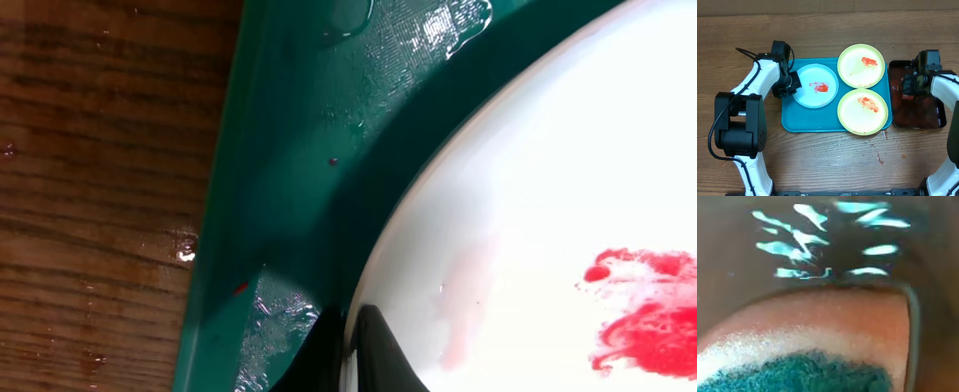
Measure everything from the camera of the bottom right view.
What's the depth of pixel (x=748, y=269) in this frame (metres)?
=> 0.094
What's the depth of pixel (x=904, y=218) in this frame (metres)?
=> 0.091
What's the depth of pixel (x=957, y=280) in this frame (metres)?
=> 0.090
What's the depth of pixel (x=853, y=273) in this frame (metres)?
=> 0.094
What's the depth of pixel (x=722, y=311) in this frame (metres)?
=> 0.095
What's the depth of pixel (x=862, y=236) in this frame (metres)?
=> 0.093
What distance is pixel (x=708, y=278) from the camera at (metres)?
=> 0.094
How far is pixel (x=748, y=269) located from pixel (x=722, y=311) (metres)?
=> 0.013
